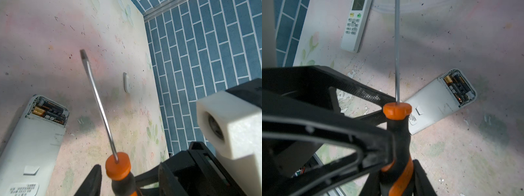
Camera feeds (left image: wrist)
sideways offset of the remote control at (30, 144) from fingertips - Left: 11cm.
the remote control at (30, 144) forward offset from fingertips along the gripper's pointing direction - 5cm.
